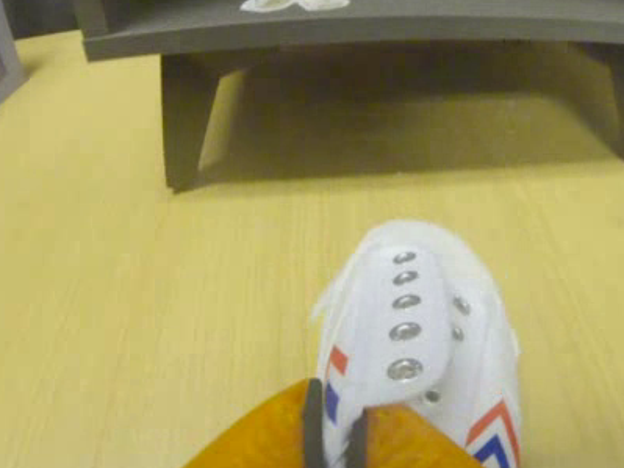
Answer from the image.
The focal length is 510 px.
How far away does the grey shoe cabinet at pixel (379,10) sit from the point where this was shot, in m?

0.228 m

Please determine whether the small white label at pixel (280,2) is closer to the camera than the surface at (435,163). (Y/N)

Y

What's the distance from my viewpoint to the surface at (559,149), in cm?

33.0 cm

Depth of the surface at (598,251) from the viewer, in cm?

26.4 cm

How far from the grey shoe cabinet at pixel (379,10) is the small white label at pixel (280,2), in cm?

5.6 cm

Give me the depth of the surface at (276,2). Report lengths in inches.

9.7 in

